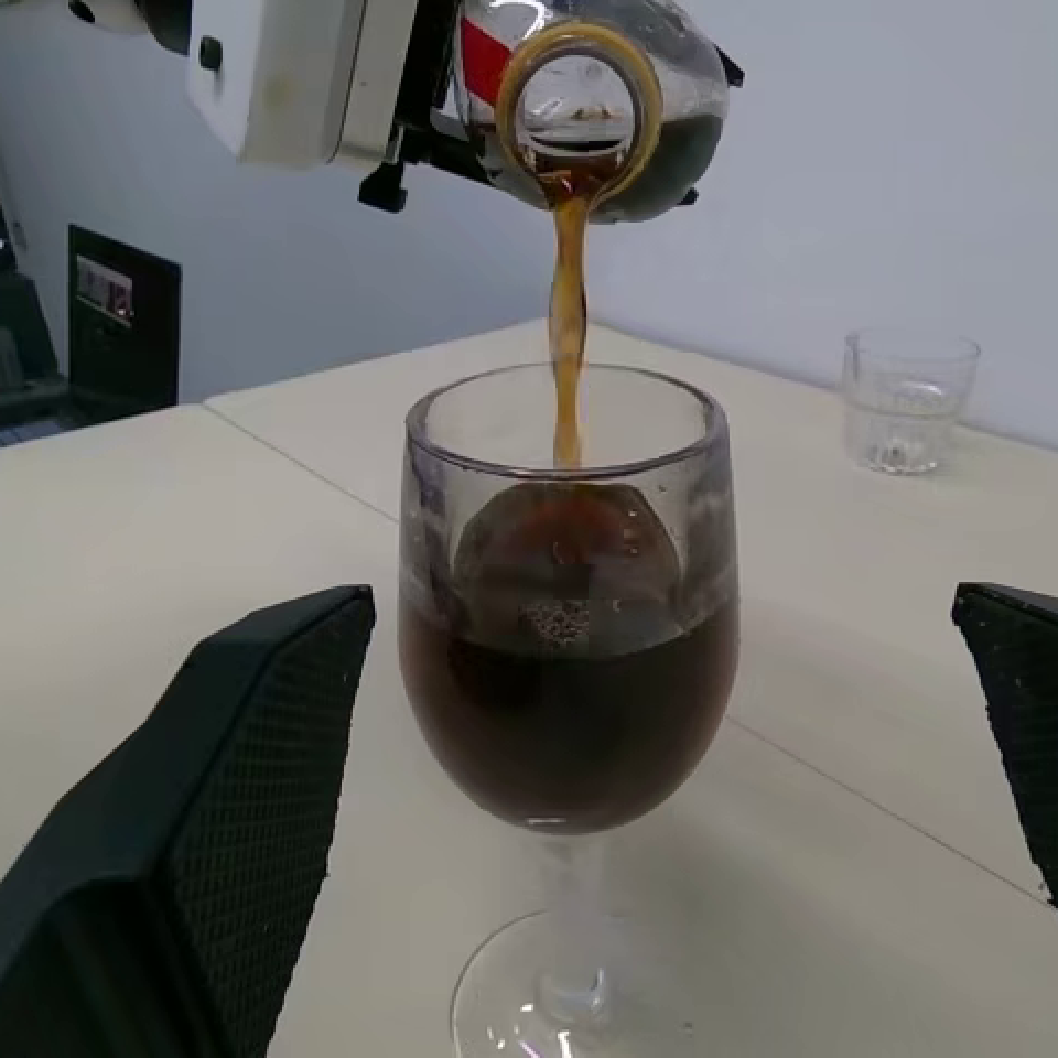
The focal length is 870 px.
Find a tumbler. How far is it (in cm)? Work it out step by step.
Position in the image: (904, 397)
Endpoints: (845, 398), (962, 411)
Apparent span = √((962 − 845)² + (411 − 398)²) = 118 px
Physical span ≈ 7.0 cm
Depth = focal length × physical span / apparent span = 870 × 7.0 / 118 = 51.6 cm
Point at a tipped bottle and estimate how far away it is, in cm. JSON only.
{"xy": [594, 98], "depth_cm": 14.4}
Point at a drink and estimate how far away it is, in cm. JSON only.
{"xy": [565, 333], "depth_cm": 17.6}
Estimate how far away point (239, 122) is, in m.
0.135
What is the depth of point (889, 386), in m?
0.541
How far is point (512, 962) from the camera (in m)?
0.243
